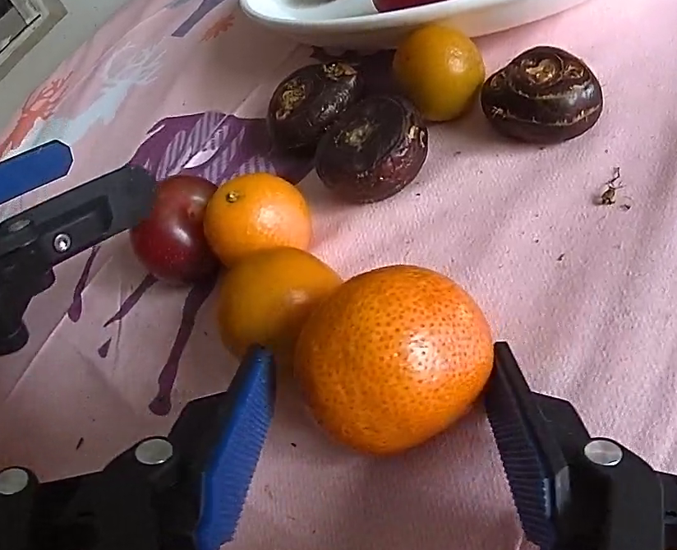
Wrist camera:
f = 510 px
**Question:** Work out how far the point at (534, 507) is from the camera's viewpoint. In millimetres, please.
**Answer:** 76 mm

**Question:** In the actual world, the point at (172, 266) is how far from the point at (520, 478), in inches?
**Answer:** 5.5 in

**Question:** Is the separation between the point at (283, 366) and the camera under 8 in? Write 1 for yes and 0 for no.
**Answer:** 1

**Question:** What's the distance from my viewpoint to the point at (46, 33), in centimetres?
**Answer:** 111.7 cm

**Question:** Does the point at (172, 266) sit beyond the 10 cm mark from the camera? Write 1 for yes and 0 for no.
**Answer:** 1

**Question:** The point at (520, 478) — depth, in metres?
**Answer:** 0.086 m

